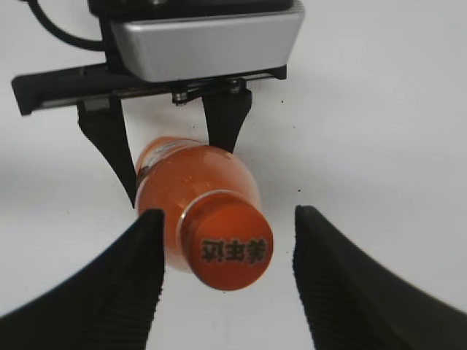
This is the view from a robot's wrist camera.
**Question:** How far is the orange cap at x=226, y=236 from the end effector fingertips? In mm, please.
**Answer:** Roughly 6 mm.

